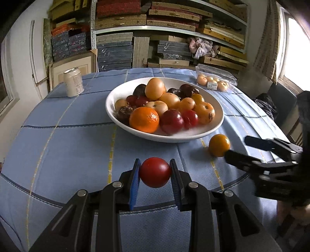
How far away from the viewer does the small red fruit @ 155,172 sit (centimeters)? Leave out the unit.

9.8

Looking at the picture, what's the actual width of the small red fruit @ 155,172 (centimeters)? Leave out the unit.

2.9

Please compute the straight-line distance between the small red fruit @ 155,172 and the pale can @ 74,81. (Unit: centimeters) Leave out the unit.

35.9

